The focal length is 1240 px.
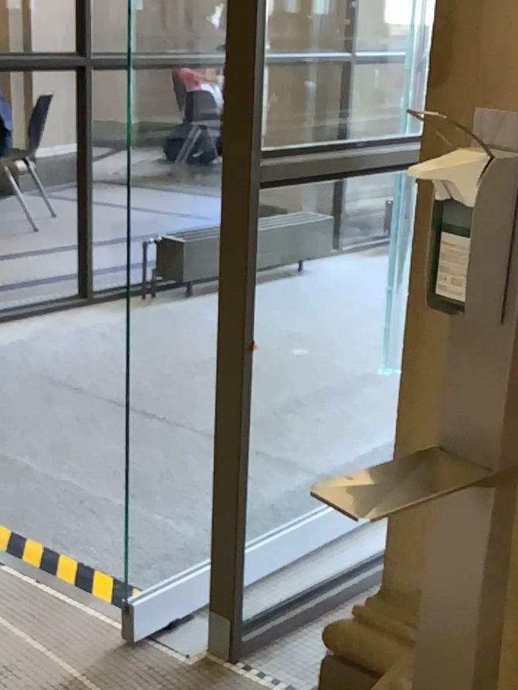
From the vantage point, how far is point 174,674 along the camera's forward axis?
282 centimetres

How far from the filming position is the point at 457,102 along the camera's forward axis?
2.27m

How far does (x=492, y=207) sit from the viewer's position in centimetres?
172

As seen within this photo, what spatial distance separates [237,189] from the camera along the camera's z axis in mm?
2560

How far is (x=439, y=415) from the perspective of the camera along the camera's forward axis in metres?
1.92

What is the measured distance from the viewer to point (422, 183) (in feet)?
5.84

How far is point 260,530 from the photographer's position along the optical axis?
3563 mm

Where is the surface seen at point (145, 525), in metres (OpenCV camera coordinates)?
(-0.33, 0.53, 3.61)

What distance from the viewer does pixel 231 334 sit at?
265 centimetres

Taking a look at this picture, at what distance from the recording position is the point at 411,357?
6.98 ft
